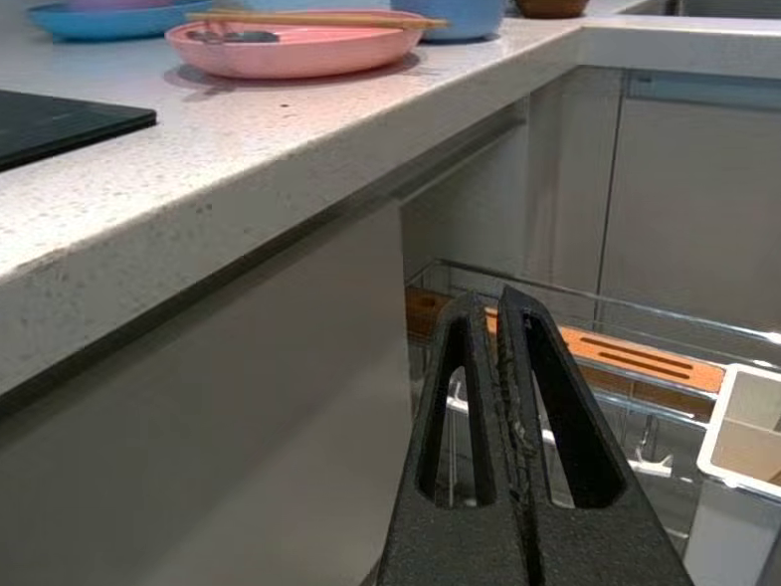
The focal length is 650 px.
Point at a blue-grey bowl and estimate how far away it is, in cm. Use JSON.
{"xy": [446, 3], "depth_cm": 56.3}
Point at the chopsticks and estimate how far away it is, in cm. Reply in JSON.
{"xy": [315, 18], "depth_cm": 55.7}
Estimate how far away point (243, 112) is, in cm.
39.0
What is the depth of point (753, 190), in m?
0.681
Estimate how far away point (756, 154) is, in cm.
66.3
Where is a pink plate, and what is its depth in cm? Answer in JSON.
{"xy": [295, 54], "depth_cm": 44.0}
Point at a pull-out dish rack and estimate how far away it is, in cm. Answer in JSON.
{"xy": [613, 309], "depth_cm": 83.3}
